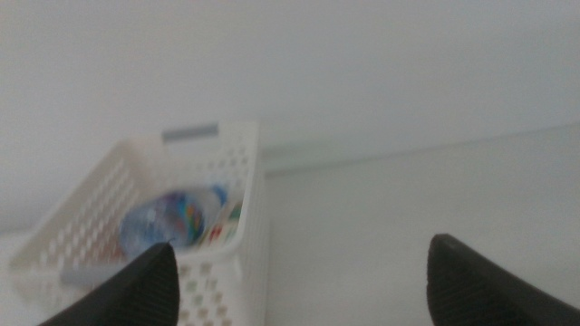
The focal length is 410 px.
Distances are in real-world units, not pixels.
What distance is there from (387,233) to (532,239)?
0.156 meters

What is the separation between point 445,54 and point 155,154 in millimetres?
437

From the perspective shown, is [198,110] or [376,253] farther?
[198,110]

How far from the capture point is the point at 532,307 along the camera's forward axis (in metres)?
0.078

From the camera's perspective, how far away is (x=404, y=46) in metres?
0.599

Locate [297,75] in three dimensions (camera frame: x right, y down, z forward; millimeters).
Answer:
(12, -128, 602)

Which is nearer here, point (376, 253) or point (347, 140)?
point (376, 253)

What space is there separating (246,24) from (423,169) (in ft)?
1.100

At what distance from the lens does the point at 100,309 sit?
0.081 m

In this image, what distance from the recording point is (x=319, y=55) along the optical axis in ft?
1.941

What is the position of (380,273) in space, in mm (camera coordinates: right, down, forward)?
(98, 121, 447)

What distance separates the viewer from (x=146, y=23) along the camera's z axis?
54.4 centimetres

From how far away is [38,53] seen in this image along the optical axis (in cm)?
55.1

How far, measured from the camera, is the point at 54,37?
21.36 inches

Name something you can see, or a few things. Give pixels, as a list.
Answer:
- bin [249, 217]

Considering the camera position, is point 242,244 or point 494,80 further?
point 494,80

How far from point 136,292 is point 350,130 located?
0.583 metres

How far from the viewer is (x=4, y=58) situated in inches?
21.63
